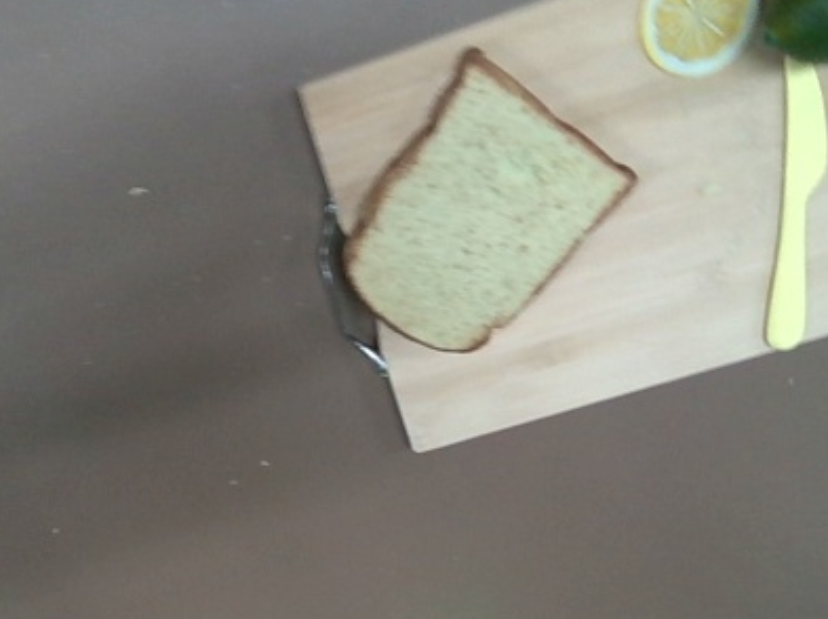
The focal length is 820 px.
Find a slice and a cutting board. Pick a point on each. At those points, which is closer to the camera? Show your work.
Slice: pixel (494, 192), depth ≈ 43.7 cm
Cutting board: pixel (658, 302), depth ≈ 48.9 cm
Comparison: 43.7 < 48.9
Closer: slice
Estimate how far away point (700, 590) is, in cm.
61.3
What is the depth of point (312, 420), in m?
0.534
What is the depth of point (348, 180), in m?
0.451
